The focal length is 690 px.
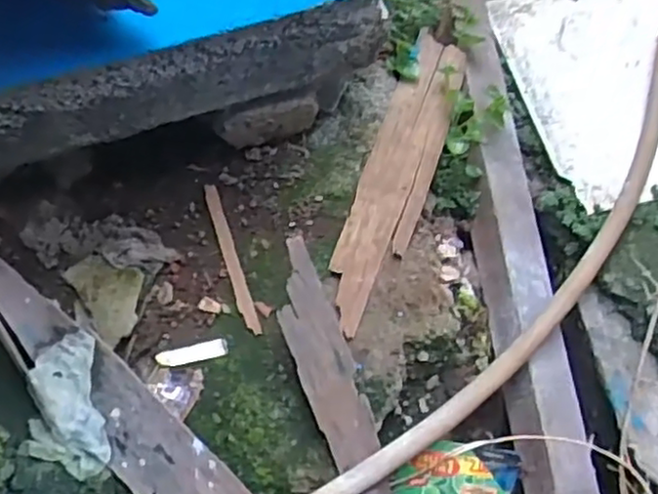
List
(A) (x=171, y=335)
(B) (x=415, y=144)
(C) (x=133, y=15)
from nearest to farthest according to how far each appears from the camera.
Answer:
(C) (x=133, y=15), (A) (x=171, y=335), (B) (x=415, y=144)

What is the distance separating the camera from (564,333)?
662 millimetres

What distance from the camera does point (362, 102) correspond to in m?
0.69

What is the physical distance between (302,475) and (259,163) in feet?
0.95

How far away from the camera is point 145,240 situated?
2.062 ft

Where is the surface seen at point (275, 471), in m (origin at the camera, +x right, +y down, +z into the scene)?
(-0.043, 0.182, 0.561)

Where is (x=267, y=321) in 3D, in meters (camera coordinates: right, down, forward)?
(-0.053, 0.065, 0.601)

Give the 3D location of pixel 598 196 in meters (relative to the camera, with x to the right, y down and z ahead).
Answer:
(0.266, -0.050, 0.682)

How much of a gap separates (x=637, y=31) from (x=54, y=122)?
609 millimetres

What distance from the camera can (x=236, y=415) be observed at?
1.882 ft

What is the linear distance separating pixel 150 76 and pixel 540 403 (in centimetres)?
42.2

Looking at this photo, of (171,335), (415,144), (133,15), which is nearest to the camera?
(133,15)

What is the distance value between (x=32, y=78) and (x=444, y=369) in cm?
41.0

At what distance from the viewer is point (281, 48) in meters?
0.57

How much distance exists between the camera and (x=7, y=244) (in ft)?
2.03

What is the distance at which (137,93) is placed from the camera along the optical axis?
554 mm

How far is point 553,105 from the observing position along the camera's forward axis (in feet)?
2.40

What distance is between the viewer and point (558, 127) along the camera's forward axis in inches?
28.54

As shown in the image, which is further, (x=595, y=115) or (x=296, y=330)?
(x=595, y=115)

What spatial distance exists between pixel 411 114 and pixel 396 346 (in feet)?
0.77

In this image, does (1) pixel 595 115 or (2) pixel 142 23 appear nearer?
(2) pixel 142 23

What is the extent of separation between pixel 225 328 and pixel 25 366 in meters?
0.16
